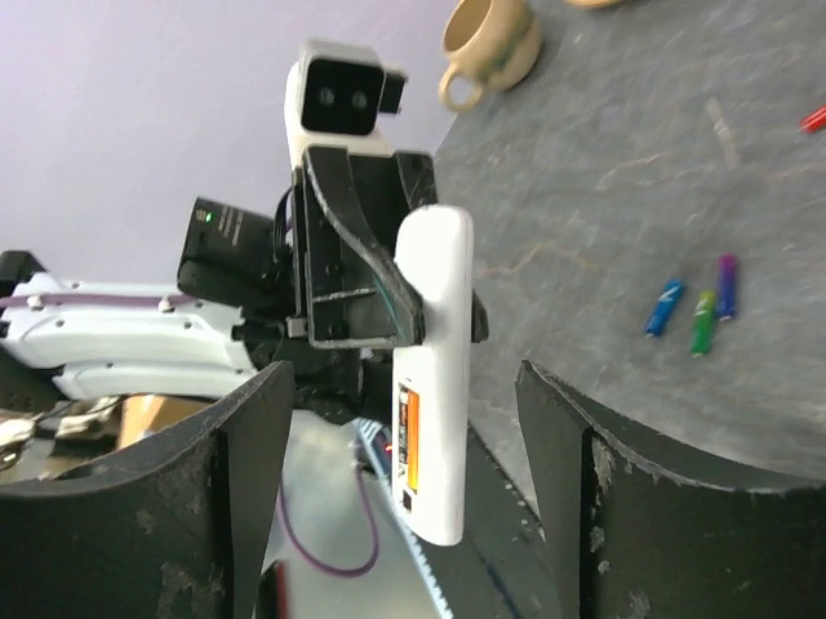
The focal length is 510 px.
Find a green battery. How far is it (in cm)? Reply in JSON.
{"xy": [704, 315], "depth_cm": 32.7}
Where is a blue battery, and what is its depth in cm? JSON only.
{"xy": [673, 290], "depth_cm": 35.0}
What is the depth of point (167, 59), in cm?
57.7
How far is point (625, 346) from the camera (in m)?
0.375
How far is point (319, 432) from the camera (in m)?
0.692
